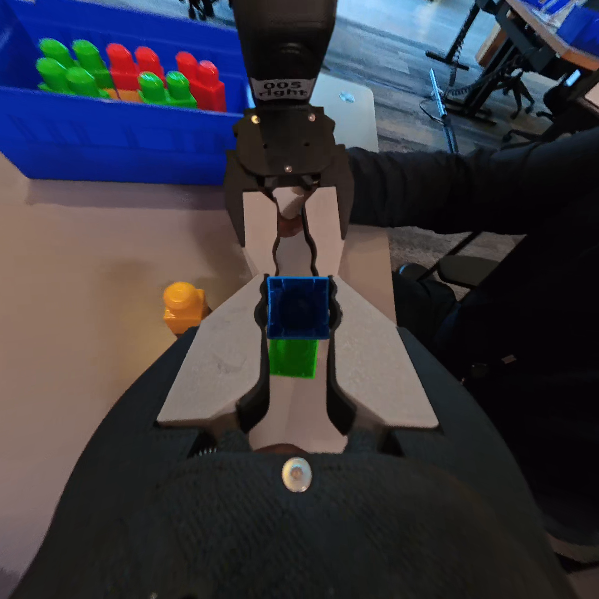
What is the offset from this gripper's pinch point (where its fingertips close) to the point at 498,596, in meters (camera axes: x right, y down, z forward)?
(0.029, 0.058, -0.116)

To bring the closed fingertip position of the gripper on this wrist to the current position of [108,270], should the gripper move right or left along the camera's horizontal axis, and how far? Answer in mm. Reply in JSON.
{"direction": "left", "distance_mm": 204}

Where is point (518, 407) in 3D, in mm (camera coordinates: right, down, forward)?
(281, 139, 322)

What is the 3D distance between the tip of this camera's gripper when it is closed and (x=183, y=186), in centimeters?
28.3

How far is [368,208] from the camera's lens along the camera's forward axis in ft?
1.160

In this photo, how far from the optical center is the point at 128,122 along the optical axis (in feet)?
0.844

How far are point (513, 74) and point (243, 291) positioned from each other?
4.077m

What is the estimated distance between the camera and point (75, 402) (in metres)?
0.211

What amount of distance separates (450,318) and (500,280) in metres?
0.117

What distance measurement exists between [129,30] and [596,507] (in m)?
0.823

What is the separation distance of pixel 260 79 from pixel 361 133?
427 millimetres

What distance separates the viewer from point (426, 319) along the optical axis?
0.513m

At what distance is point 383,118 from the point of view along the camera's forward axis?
211.6cm

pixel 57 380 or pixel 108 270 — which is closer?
pixel 57 380

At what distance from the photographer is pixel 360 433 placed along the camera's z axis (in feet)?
0.198

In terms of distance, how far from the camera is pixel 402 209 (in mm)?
364

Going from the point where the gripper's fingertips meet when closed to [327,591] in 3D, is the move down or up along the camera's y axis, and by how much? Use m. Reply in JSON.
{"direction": "down", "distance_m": 0.057}

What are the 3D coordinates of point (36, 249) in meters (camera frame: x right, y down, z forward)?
(-0.276, -0.053, 0.264)

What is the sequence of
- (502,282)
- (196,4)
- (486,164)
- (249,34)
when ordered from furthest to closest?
(196,4)
(502,282)
(486,164)
(249,34)

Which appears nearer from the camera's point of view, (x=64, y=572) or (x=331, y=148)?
(x=64, y=572)

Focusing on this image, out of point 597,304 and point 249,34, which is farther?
point 597,304

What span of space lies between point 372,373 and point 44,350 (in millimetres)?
291

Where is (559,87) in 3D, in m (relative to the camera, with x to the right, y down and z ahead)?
(1.907, -1.553, 1.841)

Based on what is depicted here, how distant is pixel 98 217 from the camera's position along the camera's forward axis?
0.967ft

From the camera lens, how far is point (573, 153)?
306mm

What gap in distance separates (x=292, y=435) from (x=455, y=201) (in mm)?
385

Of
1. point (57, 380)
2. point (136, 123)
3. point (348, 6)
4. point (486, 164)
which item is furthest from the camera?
point (348, 6)
